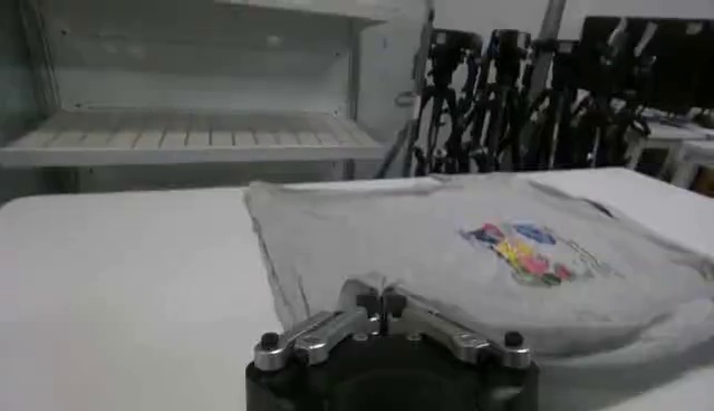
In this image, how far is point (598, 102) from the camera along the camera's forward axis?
1.44 m

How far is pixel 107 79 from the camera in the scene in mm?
1087

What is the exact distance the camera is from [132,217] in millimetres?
463

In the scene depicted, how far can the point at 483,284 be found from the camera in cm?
40.5

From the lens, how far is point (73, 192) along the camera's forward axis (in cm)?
114.3

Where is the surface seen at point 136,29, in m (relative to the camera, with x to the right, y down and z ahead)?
(-0.645, -0.525, 1.063)

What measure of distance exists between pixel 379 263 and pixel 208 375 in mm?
213

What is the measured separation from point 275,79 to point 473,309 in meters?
1.12

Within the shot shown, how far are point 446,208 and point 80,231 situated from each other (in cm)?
48.7

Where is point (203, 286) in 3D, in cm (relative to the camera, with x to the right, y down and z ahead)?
(-15.1, 7.4, 35.8)

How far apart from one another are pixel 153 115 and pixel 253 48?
378mm

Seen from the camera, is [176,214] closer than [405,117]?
Yes

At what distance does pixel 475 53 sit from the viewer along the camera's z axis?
1.07 m

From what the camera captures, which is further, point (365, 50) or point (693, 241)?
point (365, 50)

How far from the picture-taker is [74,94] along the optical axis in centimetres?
107.3

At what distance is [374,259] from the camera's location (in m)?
0.43

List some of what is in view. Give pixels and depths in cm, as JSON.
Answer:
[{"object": "grey shirt", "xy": [469, 257], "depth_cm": 45.3}]

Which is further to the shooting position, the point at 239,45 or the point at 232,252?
the point at 239,45
